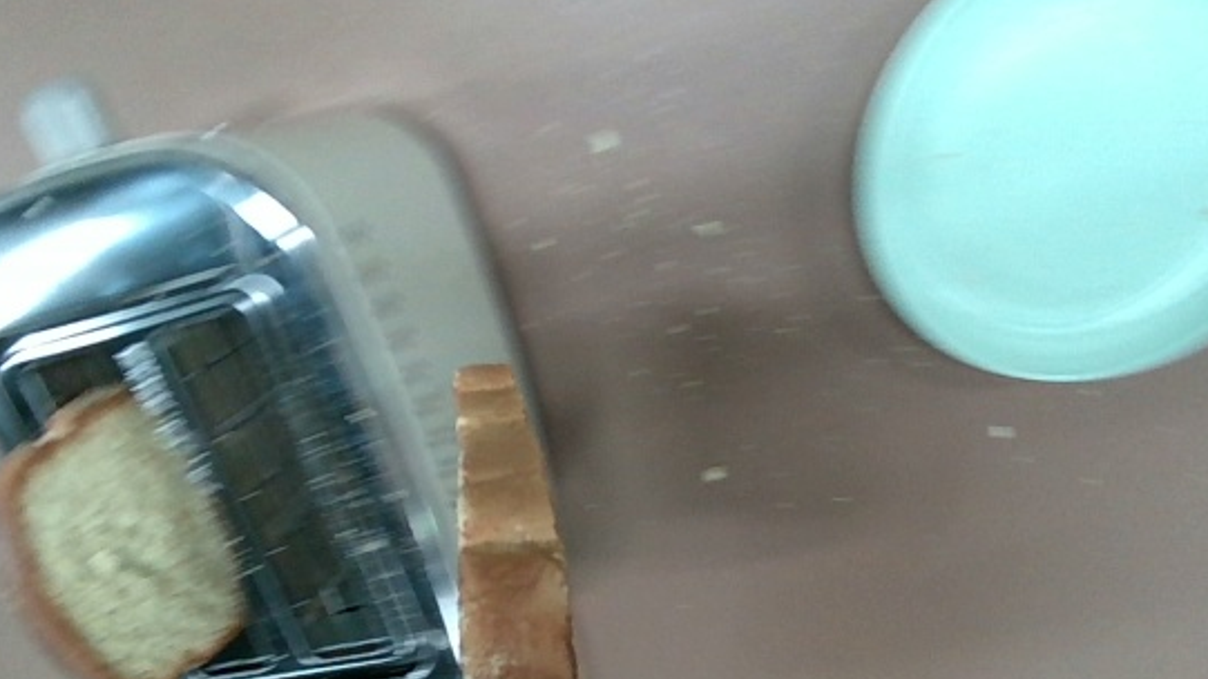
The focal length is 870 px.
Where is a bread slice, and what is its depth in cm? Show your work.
Position in the image: (516, 604)
Edge pixels: (460, 606), (567, 595)
Size in pixels = sqrt((567 - 460)^2 + (606 - 595)^2) = 108 px
True size ≈ 1.6 cm
Depth = focal length * true size / size in pixels = 870 * 1.6 / 108 = 12.9 cm
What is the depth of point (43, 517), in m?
0.275
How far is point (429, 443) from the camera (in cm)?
30.4
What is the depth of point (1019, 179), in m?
0.393
